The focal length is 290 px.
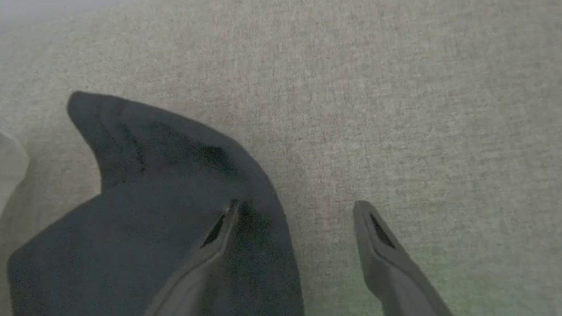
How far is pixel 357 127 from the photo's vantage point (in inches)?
5.29

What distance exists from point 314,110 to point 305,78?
20mm

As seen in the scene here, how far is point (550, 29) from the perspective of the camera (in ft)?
0.442

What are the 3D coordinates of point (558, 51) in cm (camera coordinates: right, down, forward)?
(13.4, -5.2, 13.0)

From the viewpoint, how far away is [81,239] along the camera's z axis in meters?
0.132

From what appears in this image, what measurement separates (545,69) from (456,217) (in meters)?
0.086

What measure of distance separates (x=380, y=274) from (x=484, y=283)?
0.192 ft

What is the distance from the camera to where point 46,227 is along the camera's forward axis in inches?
5.65

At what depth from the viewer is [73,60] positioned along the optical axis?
0.613ft

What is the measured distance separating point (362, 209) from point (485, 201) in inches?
2.27

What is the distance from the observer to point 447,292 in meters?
0.105

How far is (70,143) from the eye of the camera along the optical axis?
0.533 ft

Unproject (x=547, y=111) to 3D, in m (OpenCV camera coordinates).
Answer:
(0.119, -0.021, 0.121)

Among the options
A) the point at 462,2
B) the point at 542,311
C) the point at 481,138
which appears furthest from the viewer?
the point at 462,2

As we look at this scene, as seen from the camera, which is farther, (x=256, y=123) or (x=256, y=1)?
(x=256, y=1)

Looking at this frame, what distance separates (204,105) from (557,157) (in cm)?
16.5

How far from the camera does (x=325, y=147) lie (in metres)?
0.134

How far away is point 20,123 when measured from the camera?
7.02 inches

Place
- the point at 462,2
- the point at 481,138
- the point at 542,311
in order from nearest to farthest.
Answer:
the point at 542,311, the point at 481,138, the point at 462,2

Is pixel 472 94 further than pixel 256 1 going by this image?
No

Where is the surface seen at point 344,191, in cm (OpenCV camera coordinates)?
(2.8, 1.5, 12.5)

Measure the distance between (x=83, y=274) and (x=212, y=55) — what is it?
0.125m

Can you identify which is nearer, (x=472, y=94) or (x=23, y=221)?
(x=472, y=94)
